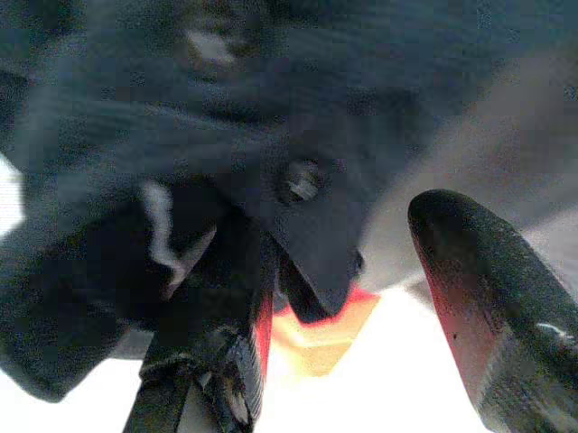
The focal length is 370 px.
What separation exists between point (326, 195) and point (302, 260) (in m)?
0.02

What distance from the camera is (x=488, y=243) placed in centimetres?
6.7

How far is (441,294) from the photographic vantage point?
0.258 feet

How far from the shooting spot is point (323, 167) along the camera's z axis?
0.258ft

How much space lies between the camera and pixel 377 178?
87 millimetres

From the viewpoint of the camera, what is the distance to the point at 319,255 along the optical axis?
8.4 cm

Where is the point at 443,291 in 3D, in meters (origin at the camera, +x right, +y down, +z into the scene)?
(0.032, 0.016, 0.077)

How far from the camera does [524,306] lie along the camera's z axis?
0.182ft

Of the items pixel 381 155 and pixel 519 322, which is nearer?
pixel 519 322

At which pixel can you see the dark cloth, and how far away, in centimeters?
(307, 234), 8.2 centimeters

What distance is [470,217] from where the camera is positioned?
0.243 ft

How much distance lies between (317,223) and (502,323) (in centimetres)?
4.0

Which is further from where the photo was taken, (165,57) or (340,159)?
(340,159)

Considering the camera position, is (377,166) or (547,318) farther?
(377,166)

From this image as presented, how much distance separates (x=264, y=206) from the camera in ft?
0.25

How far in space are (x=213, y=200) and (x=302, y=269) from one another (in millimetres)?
26

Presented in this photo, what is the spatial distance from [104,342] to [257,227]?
0.120ft

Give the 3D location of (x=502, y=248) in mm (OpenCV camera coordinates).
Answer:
(37, 6, 65)
